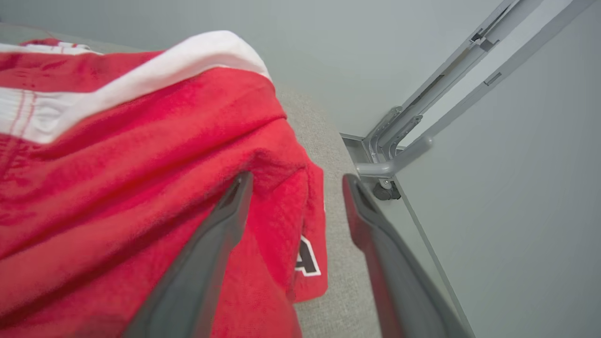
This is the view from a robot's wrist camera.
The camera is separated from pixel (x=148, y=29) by 17.5 inches.
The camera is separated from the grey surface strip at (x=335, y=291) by 6.5 inches.
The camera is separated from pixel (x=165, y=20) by 17.3 inches.
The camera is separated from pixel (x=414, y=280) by 2.4 inches.
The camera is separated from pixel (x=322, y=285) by 5.8 inches.
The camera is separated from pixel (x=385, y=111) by 30.5 inches.
